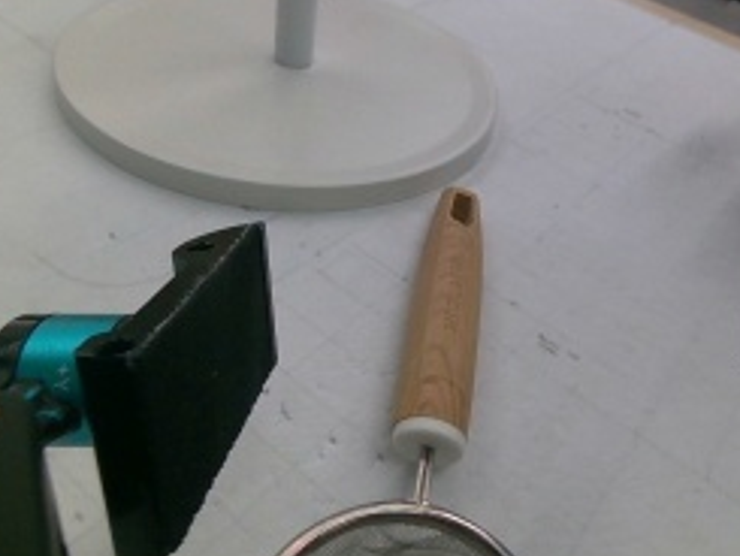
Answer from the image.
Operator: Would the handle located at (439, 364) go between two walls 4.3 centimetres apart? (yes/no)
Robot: Yes.
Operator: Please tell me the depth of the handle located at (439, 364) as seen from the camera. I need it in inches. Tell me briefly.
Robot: The z-distance from the camera to the handle located at (439, 364) is 7.4 inches.
